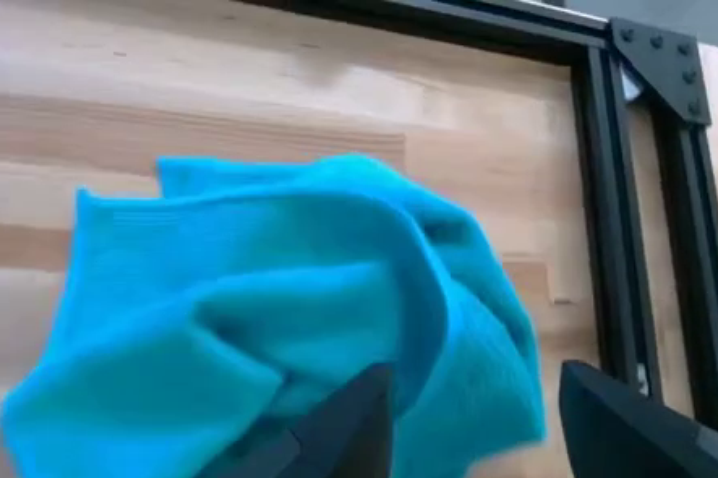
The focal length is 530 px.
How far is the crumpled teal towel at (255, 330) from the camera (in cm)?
20.5
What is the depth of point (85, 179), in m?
0.22
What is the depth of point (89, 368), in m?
0.17
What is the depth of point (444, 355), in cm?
18.6
